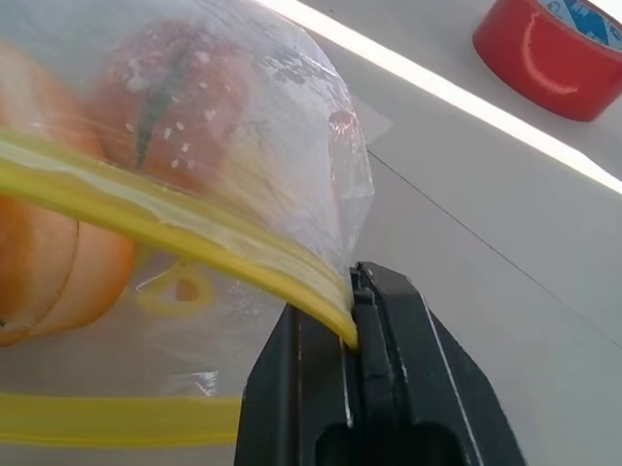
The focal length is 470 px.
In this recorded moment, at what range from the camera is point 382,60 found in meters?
0.28

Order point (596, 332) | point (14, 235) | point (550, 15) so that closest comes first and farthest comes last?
point (14, 235) → point (596, 332) → point (550, 15)

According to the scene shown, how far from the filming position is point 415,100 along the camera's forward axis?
0.27 metres

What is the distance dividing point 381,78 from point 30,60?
0.20 m

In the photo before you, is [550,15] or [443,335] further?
[550,15]

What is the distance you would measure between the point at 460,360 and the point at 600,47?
324 millimetres

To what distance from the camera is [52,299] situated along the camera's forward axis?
102mm

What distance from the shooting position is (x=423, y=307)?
0.233 ft

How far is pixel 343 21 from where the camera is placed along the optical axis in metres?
0.29

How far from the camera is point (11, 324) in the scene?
98 mm

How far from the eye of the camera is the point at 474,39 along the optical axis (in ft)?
1.18

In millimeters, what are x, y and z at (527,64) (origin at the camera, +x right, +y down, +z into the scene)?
(149, -117, 320)

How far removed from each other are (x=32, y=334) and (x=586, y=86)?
0.35 meters

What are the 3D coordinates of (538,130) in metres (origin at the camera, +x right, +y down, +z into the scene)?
(0.150, -0.068, 0.307)

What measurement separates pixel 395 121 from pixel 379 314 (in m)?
0.19

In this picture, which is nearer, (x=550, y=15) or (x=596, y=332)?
(x=596, y=332)

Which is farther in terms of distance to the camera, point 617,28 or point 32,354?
point 617,28

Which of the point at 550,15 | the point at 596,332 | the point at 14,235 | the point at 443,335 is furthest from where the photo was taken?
the point at 550,15

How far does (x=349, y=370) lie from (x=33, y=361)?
3.42 inches

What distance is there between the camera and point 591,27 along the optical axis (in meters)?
0.34

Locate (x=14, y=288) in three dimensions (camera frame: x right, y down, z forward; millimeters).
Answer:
(-64, 12, 96)

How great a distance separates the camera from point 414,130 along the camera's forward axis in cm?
24.8

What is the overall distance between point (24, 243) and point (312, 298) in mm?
68
